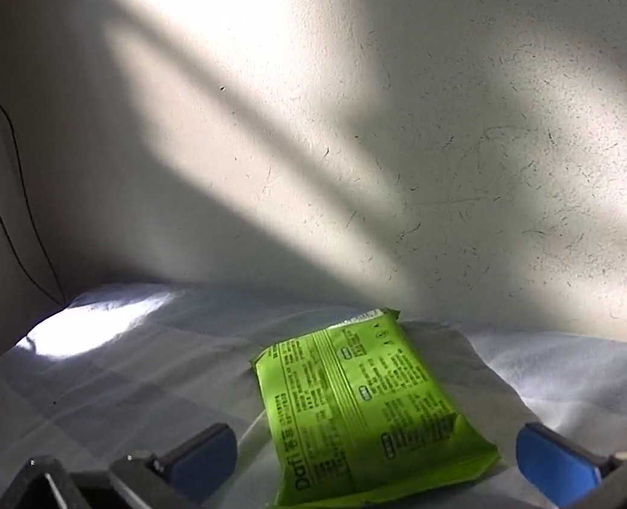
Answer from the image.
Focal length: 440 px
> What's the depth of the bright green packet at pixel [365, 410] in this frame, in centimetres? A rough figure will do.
17
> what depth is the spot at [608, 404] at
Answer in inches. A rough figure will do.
6
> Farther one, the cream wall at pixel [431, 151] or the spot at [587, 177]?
cream wall at pixel [431, 151]
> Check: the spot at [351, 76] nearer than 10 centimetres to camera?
no
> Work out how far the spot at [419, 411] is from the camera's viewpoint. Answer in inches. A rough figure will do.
6
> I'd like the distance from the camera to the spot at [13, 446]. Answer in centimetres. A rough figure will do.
25
